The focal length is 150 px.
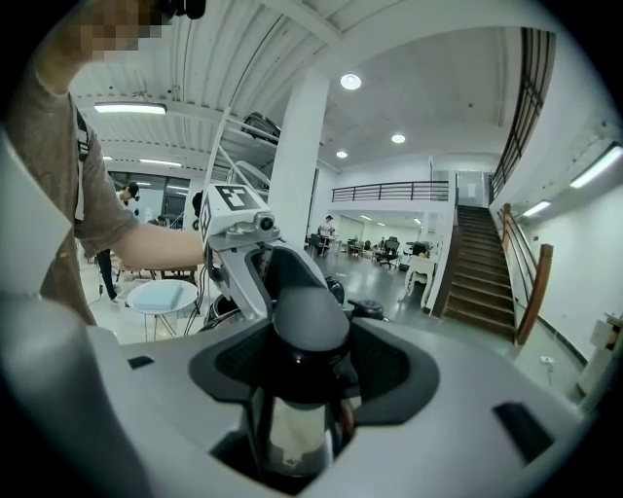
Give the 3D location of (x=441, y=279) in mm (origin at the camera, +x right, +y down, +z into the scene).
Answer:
(1795, 480, 1607)

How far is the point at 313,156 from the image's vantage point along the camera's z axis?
1.011m

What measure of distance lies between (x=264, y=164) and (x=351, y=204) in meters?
6.149

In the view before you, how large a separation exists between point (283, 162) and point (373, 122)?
578.9 centimetres

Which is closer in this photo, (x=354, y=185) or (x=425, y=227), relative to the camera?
(x=425, y=227)

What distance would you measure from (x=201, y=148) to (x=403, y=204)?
277.50 inches

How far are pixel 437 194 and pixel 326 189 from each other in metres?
5.047

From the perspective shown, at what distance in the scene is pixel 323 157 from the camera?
268.76 inches

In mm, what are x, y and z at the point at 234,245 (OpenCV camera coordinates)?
(-88, 1, 155)

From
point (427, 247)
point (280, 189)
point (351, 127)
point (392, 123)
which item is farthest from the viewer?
point (351, 127)

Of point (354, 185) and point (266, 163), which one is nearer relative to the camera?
point (266, 163)

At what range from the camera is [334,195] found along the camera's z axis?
7680mm

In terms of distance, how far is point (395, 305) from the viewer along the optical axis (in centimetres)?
199.8

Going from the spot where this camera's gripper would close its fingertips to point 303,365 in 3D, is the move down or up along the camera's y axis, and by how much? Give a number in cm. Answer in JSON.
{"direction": "down", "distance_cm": 2.0}

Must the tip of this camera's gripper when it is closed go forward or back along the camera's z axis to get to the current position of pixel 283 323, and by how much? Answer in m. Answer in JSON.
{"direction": "back", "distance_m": 0.019}

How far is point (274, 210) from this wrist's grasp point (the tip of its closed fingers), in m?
0.947

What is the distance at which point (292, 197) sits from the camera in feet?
3.223

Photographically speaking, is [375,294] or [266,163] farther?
[375,294]

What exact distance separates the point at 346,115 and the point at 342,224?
4.696 m

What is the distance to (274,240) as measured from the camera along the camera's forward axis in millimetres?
204

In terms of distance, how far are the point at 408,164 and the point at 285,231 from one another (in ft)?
23.050

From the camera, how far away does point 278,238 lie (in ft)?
0.706

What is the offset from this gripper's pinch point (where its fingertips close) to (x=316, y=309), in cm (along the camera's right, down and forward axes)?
(1.1, -0.6, -0.5)

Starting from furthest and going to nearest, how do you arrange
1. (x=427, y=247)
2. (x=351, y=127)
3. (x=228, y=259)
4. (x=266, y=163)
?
(x=351, y=127), (x=427, y=247), (x=266, y=163), (x=228, y=259)

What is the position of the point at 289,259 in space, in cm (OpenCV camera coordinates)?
(-2.9, 1.9, 19.1)

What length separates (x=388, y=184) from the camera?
5696mm

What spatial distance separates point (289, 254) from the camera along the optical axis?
0.192 metres
